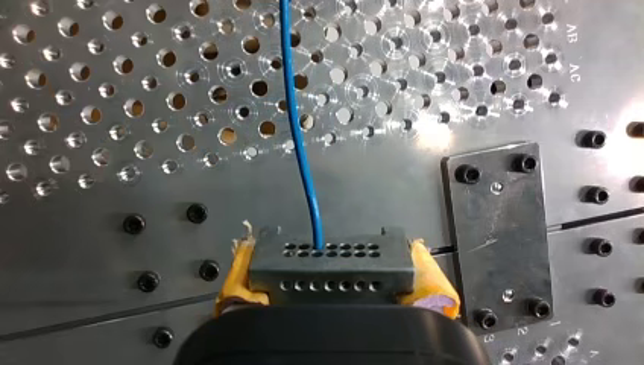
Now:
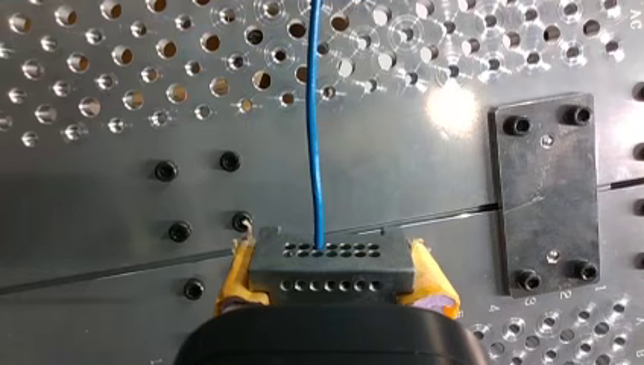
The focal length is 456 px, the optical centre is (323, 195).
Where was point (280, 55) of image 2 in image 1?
[244, 111]
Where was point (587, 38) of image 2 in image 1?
[531, 91]
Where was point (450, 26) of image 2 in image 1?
[402, 83]
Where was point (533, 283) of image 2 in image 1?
[490, 322]
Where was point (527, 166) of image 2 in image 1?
[480, 211]
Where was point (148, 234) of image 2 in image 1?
[117, 285]
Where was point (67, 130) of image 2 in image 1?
[38, 186]
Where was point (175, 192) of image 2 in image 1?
[143, 244]
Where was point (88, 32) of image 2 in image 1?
[58, 94]
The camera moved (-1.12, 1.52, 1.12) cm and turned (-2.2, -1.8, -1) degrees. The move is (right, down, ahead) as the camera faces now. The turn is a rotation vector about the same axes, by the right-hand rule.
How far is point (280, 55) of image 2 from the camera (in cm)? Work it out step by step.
Same point in image 1: (244, 111)
Lens distortion: small
With the camera's turn undone = (244, 111) rotated by (2.2, 1.8, 1) degrees = (260, 92)
Disparity in y = 92 − 55 = 37 px
Pixels from centre = 92 − 195 = -103 px
Depth = (focal length × move down − pixels from centre × move ahead) / disparity = (456 × 1.52 − (-103) × 1.12) / 37 = (693.12 − (-115.36)) / 37 = 808.48 / 37 = 21.9 cm
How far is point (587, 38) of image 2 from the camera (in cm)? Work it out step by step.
Same point in image 1: (531, 91)
Lens distortion: small
With the camera's turn undone = (531, 91) rotated by (2.2, 1.8, 1) degrees = (553, 75)
Disparity in y = 75 − 38 = 37 px
Pixels from centre = 75 − 195 = -120 px
Depth = (focal length × move down − pixels from centre × move ahead) / disparity = (456 × 1.52 − (-120) × 1.12) / 37 = (693.12 − (-134.4)) / 37 = 827.52 / 37 = 22.4 cm
